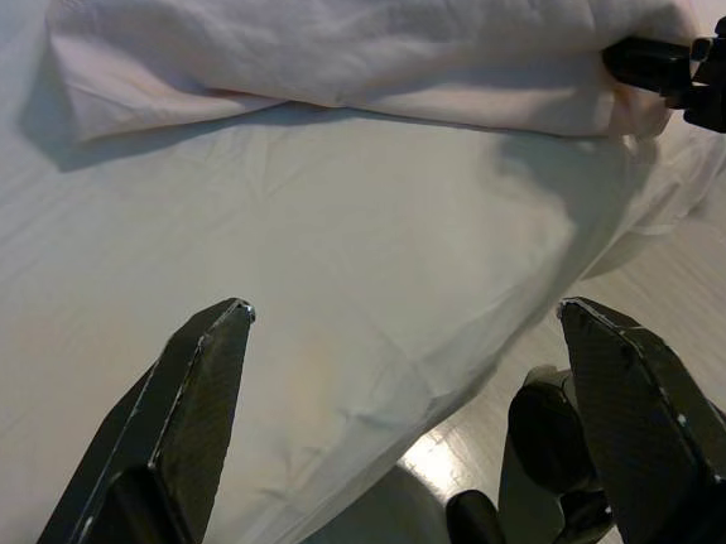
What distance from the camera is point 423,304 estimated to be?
0.32 meters

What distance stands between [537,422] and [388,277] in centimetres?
20.8

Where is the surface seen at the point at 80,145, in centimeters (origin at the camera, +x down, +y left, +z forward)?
(-8.3, 18.6, 33.8)

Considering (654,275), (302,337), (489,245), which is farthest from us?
(654,275)

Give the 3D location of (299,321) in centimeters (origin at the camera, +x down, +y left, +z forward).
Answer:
(2.9, 3.7, 30.0)

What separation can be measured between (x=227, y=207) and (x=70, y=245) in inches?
3.69

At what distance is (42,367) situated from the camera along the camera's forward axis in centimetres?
27.2

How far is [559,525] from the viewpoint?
16.67 inches

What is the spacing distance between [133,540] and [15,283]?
281 millimetres

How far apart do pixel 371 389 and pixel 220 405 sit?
210mm

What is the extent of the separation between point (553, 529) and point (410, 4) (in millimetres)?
424

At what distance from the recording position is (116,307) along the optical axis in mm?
292

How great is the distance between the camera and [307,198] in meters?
0.34

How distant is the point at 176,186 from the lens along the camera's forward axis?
1.085 ft

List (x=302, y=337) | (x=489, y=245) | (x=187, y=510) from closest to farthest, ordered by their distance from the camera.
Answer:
(x=187, y=510), (x=302, y=337), (x=489, y=245)

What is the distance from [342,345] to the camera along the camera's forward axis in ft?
0.98

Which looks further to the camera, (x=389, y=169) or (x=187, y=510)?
(x=389, y=169)

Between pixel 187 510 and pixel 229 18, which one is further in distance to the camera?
pixel 229 18

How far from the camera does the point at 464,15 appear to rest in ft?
1.02

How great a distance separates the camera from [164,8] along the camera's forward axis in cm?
29.1

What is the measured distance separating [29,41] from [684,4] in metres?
0.45

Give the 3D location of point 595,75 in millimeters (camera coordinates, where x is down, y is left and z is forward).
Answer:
(-133, -157, 344)

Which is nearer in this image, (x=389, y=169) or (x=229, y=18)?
(x=229, y=18)
